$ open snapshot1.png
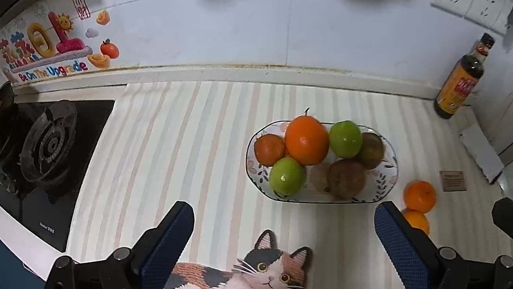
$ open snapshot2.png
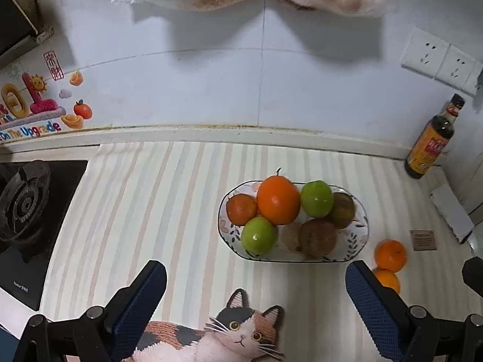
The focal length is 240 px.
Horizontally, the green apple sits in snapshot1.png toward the right.
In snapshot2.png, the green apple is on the right.
